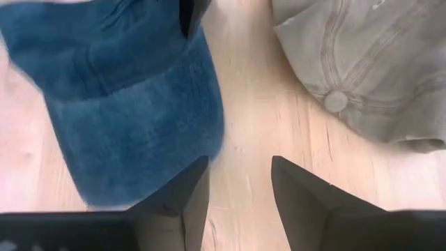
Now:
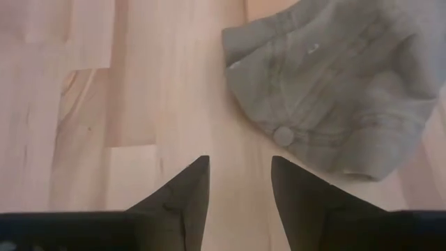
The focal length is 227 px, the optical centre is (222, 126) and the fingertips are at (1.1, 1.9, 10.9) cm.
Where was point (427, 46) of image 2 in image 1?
out of view
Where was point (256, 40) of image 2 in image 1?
out of view
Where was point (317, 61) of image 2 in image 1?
[379, 18]
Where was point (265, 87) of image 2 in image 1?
[320, 47]
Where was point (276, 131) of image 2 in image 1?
[327, 96]
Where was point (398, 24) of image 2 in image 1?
out of view
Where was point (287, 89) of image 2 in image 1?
[341, 51]
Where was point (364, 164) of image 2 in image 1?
[433, 129]
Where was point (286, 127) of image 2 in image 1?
[339, 91]
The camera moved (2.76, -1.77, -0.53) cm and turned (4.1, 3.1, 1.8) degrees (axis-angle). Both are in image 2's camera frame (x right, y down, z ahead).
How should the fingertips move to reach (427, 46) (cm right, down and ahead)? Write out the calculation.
In image 1: out of view, so can't triangulate
Depth ~ 16.0 cm
Right of the camera ~ 14.7 cm
Down from the camera ~ -5.8 cm
Offset = (right, down, depth) - fingertips = (14.7, -5.8, 16.0) - (1.1, 1.9, 10.9) = (13.6, -7.7, 5.1) cm
Between the fingers? no
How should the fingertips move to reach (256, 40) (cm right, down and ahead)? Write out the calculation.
In image 1: out of view, so can't triangulate
Depth ~ 19.5 cm
Right of the camera = (x - centre x) * depth / focal length = (256 - 222) * 19.5 / 227 = 2.9 cm
Down from the camera = (y - centre y) * depth / focal length = (40 - 126) * 19.5 / 227 = -7.4 cm
Offset = (right, down, depth) - fingertips = (2.9, -7.4, 19.5) - (1.1, 1.9, 10.9) = (1.8, -9.3, 8.6) cm
Between the fingers? no
